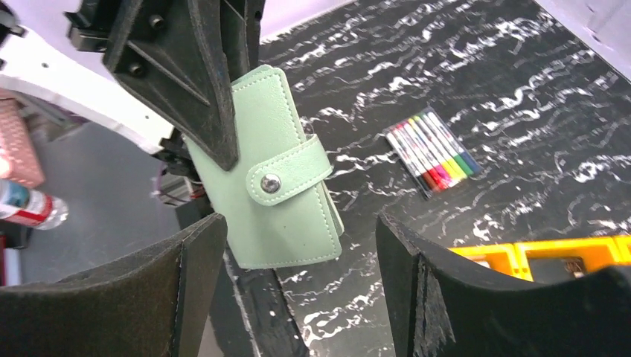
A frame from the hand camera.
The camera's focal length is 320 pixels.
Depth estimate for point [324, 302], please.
about 19.5 inches
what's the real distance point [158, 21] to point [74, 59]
about 25.7 inches
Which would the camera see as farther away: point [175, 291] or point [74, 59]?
point [74, 59]
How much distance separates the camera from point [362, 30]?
about 27.6 inches
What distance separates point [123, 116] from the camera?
about 17.0 inches
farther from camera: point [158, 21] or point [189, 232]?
point [158, 21]
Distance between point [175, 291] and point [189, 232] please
about 1.0 inches
